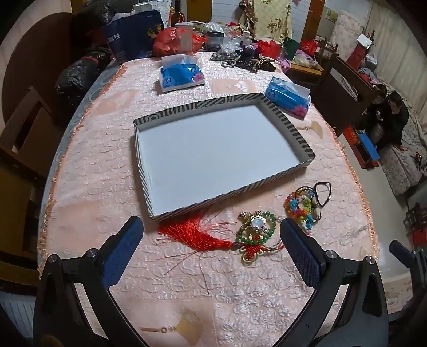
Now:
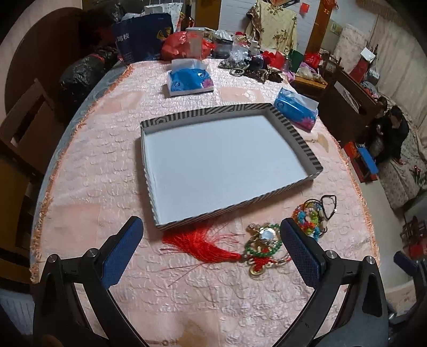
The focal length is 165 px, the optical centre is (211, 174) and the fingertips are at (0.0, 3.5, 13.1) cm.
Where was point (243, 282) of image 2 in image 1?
[235, 269]
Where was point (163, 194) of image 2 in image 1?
[157, 186]
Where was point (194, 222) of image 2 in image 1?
[186, 212]
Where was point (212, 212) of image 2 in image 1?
[203, 202]
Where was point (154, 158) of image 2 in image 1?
[148, 153]
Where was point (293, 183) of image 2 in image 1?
[284, 171]
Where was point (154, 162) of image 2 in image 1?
[148, 158]
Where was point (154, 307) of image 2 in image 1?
[153, 295]
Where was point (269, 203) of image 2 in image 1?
[260, 191]
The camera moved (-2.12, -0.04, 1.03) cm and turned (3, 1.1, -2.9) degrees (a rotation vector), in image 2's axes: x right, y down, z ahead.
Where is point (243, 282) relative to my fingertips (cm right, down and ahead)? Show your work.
Match in image 1: (235, 269)
Lens distortion: too large to triangulate
Estimated depth ≈ 20.1 cm
Right of the camera ≈ 4.7 cm
Down from the camera ≈ 15.8 cm
Offset = (right, down, depth) − fingertips = (4.7, 15.8, 20.1) − (0.0, 3.5, 13.1) = (4.7, 12.3, 7.0) cm
Between the fingers? no
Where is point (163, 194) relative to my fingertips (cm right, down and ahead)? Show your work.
Match in image 1: (157, 186)
Lens distortion: small
Corrected for the turn = (157, 186) rotated by (-3, -1.1, 2.9) degrees = (152, 192)
Disparity in x = 152 − 163 = -11 px
Pixels from centre = 152 − 211 = -59 px
Depth = (focal length × move right − pixels from centre × move ahead) / disparity = (165 × (-2.12) − (-59) × 1.03) / (-11) = (-349.8 − (-60.77)) / (-11) = -289.03 / (-11) = 26.3 cm
Right of the camera ≈ -7.9 cm
Down from the camera ≈ 3.3 cm
Offset = (right, down, depth) − fingertips = (-7.9, 3.3, 26.3) − (0.0, 3.5, 13.1) = (-7.9, -0.2, 13.2) cm
Between the fingers? no
